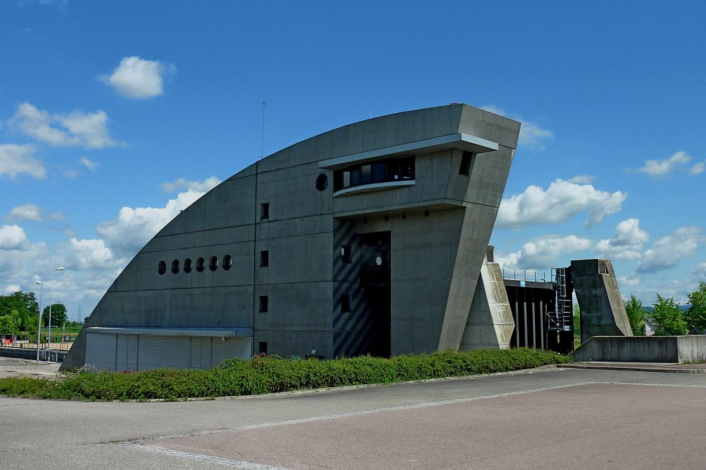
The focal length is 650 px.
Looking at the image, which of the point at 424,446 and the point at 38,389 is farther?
the point at 38,389

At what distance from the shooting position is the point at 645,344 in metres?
28.8

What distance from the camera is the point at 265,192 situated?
37312 millimetres

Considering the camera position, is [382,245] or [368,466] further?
[382,245]

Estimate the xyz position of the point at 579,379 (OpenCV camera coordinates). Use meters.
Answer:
(8.03, 5.11, 23.11)

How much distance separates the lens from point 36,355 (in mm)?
69062

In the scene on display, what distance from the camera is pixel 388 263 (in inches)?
1383

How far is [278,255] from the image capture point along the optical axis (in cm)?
3597

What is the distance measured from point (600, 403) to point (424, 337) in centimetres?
1430

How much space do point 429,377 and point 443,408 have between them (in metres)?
8.09

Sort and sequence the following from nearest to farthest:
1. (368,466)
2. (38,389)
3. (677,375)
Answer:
1. (368,466)
2. (38,389)
3. (677,375)

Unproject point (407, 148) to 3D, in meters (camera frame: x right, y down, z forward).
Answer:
(2.49, -3.92, 29.61)

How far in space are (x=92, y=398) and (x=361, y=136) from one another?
1855cm

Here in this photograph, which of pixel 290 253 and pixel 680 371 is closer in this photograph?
pixel 680 371

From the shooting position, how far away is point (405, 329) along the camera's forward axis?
101ft

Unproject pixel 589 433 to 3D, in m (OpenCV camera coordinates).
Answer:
(4.25, 3.56, 11.73)

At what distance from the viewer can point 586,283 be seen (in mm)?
34969

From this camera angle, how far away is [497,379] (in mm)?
23297

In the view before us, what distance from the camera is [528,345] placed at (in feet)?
130

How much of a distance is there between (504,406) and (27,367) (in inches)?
2076

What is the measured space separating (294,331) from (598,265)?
54.3 feet

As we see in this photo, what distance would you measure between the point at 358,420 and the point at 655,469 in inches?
244

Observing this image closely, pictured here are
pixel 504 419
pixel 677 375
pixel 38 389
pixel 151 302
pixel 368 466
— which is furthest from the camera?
pixel 151 302
